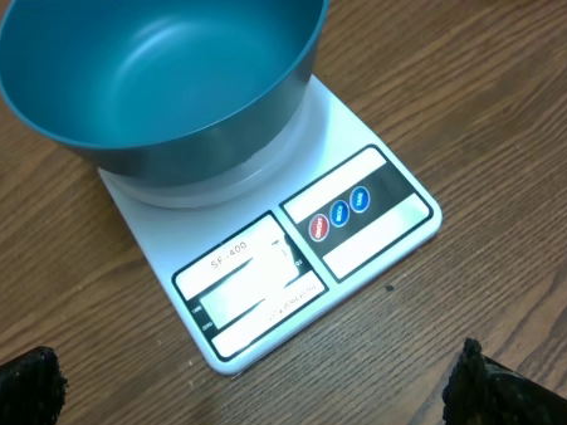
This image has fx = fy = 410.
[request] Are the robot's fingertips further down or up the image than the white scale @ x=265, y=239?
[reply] down
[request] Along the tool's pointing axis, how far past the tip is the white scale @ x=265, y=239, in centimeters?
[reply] approx. 13.2 centimeters
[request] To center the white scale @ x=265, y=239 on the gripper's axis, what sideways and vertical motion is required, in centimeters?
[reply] 0.2 centimeters to the right, 3.4 centimeters down
